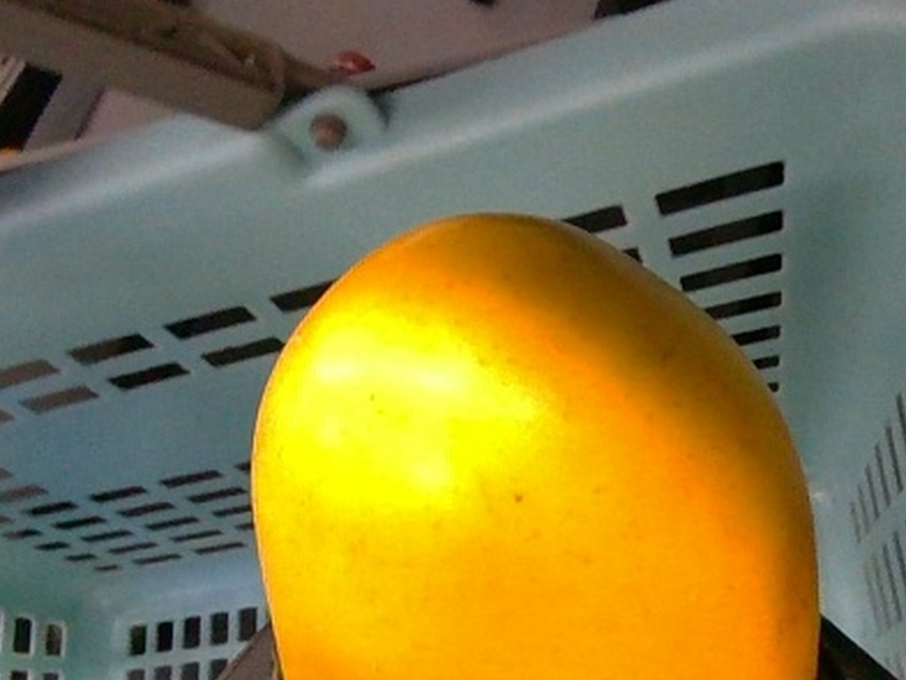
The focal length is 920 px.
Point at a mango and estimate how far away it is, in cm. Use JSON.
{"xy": [535, 639], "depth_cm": 6.9}
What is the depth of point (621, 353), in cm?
7.1
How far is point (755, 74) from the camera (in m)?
0.158
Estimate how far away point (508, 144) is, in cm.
17.0
